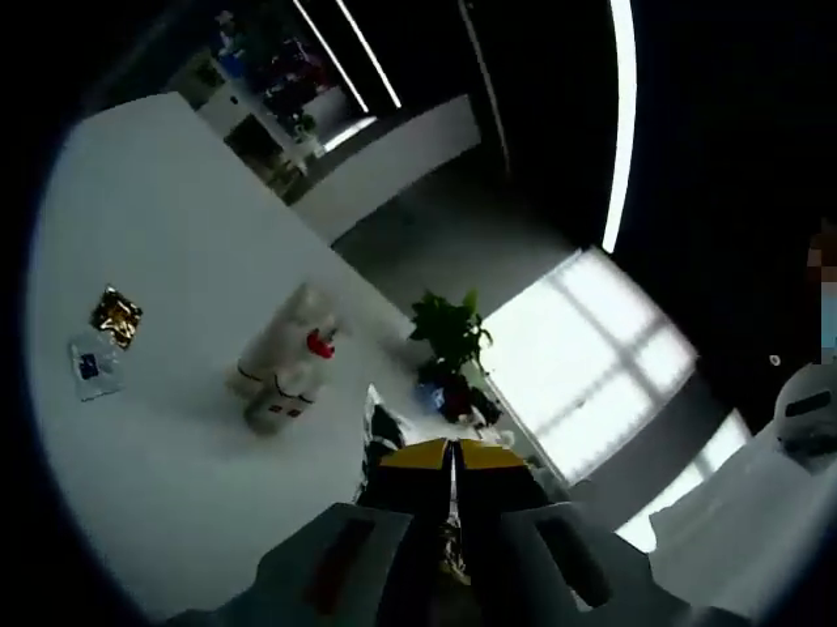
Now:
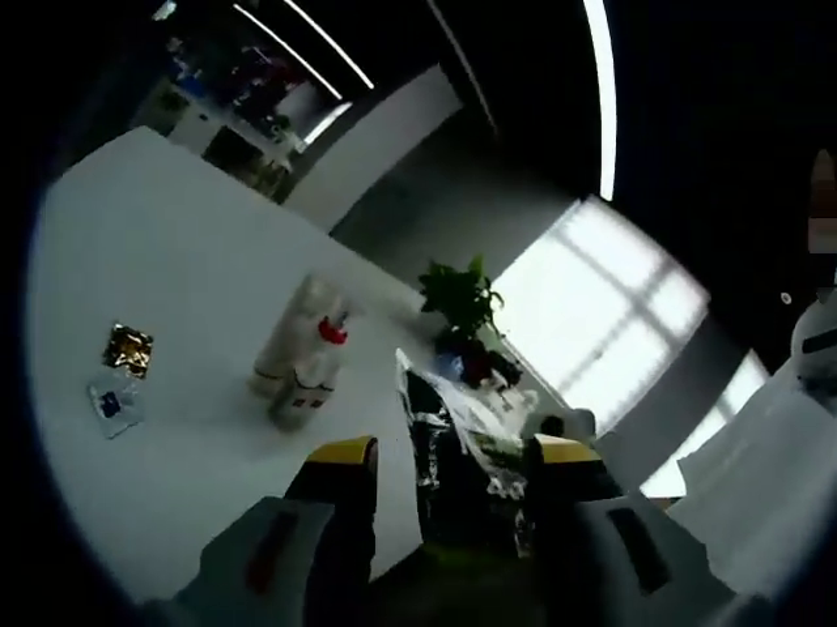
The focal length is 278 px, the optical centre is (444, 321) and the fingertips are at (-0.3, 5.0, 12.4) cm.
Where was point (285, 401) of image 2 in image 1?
[262, 405]
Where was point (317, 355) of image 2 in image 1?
[301, 366]
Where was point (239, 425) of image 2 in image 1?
[214, 420]
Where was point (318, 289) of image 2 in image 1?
[313, 298]
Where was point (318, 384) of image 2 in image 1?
[298, 394]
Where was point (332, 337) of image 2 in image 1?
[319, 350]
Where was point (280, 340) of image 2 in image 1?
[267, 344]
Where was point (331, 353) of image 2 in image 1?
[316, 366]
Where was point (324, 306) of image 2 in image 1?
[317, 316]
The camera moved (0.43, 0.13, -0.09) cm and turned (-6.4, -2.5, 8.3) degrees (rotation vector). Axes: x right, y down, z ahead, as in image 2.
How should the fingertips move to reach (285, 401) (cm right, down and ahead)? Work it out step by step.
Match in image 1: (262, 405)
Lens distortion: too large to triangulate
Depth ≈ 27.3 cm
Right of the camera ≈ -18.4 cm
Down from the camera ≈ 9.3 cm
From the fingertips = (right, down, depth) - fingertips = (-18.4, 9.3, 27.3) - (-0.3, 5.0, 12.4) = (-18.1, 4.3, 14.9) cm
Between the fingers? no
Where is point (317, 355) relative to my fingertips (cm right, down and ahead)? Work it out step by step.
Match in image 1: (301, 366)
Lens distortion: small
Without the rotation = (301, 366) rotated by (6.4, 2.5, -8.3) degrees = (323, 353)
Disparity in x = 323 - 317 = 6 px, too small to triangulate
Depth ≈ 27.2 cm
Right of the camera ≈ -13.6 cm
Down from the camera ≈ 3.7 cm
From the fingertips = (right, down, depth) - fingertips = (-13.6, 3.7, 27.2) - (-0.3, 5.0, 12.4) = (-13.3, -1.3, 14.8) cm
Between the fingers? no
